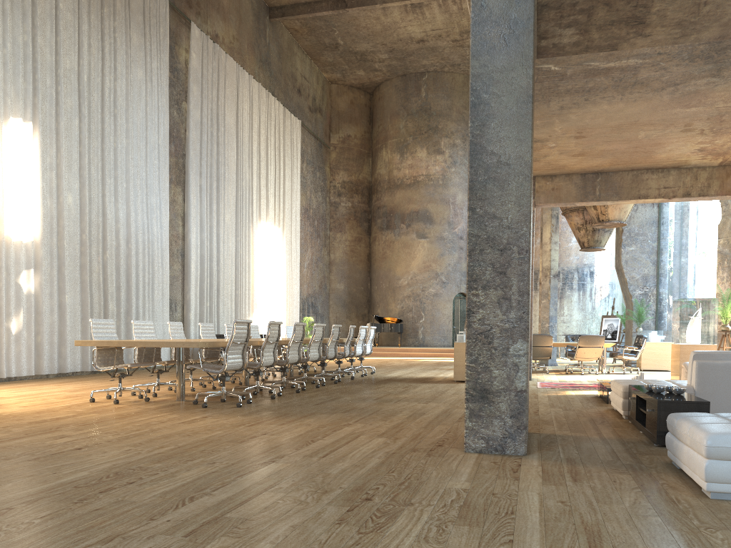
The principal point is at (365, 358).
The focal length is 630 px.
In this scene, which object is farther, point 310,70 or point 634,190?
point 310,70

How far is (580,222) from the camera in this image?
1999 cm

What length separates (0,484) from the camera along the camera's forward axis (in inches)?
139

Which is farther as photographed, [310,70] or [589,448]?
[310,70]

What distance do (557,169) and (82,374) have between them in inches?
388

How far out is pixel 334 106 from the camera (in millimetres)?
26936

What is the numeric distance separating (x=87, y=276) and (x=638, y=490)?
11.3m

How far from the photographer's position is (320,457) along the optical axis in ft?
14.3

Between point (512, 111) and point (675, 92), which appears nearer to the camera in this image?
point (512, 111)

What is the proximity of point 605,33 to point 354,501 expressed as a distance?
4.22 metres

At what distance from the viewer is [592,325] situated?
80.6 ft

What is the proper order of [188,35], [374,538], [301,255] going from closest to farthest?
1. [374,538]
2. [188,35]
3. [301,255]

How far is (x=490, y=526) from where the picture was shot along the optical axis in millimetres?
2835

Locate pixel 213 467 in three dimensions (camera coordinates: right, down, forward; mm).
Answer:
(-980, 696, 4036)

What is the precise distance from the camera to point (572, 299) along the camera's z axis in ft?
80.2

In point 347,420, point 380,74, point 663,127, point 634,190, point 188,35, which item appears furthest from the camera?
point 380,74

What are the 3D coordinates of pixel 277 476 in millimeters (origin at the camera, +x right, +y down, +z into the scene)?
(-532, 710, 3788)

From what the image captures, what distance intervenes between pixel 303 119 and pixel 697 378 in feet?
67.5

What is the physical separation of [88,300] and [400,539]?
36.7 feet

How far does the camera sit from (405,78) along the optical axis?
25.9 meters

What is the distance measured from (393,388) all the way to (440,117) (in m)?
18.9

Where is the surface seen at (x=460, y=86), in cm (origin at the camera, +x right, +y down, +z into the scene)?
(388, -1116, 2573)

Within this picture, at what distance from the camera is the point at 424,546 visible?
8.37 ft
